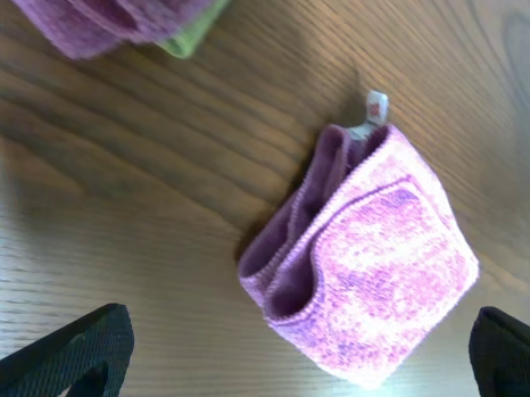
Q: In a left-right mirrored copy of this photo, which side shows the white tag at (377, 101), left or right?
A: left
Q: Swiping the white tag at (377, 101) away from the gripper: right or left, from the camera's view?
A: right
